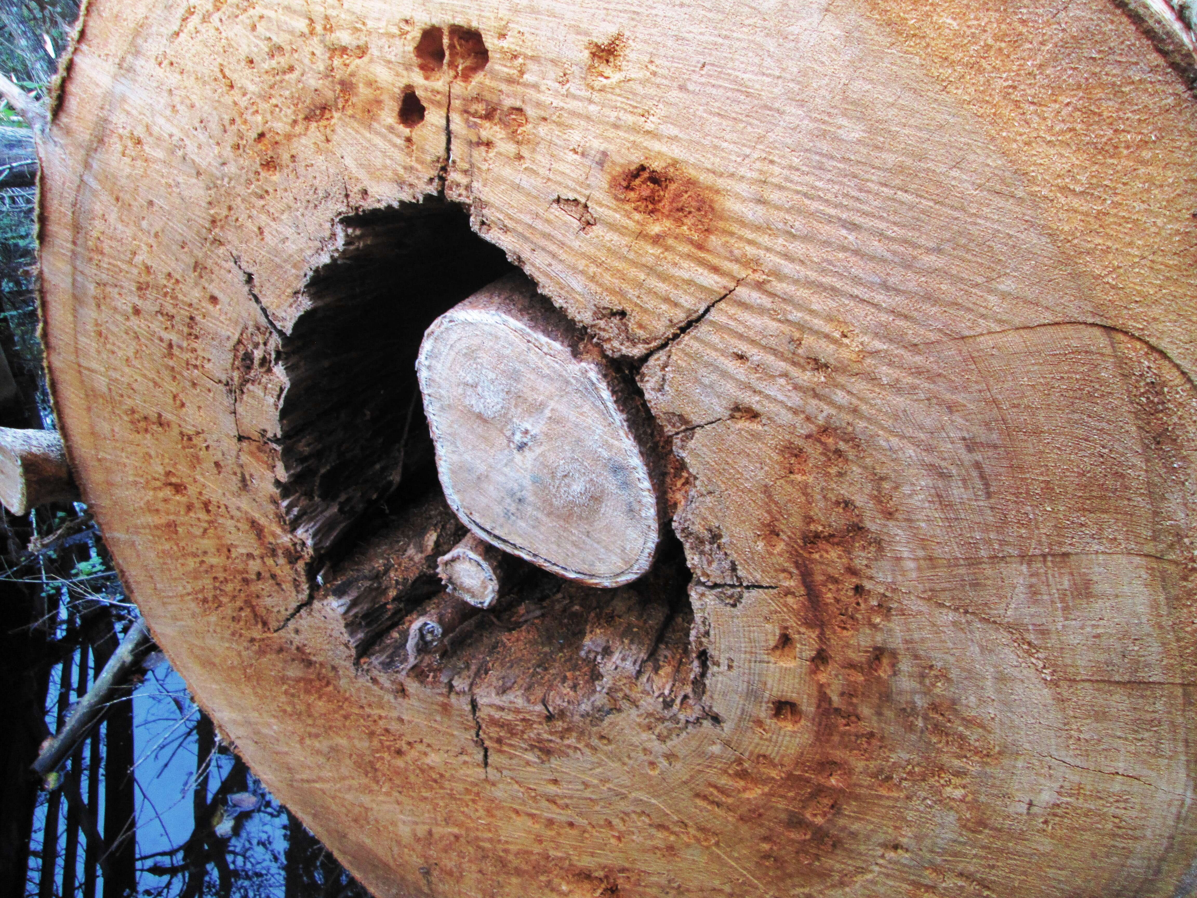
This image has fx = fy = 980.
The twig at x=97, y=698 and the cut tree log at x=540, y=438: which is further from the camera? The twig, it's more distant.
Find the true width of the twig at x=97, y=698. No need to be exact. 3 centimeters wide.
